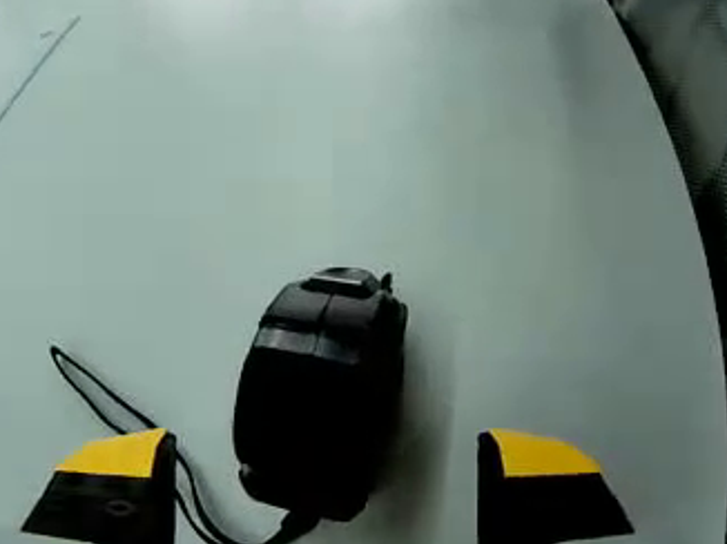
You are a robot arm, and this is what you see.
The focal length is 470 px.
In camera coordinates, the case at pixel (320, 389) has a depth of 13.2 cm.
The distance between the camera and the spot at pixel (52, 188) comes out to 29.2 cm.
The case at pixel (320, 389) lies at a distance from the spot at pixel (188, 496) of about 11.6 cm.
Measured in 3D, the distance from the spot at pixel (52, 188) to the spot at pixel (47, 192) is 0.5 cm.
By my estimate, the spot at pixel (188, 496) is 19.2 cm from the camera.
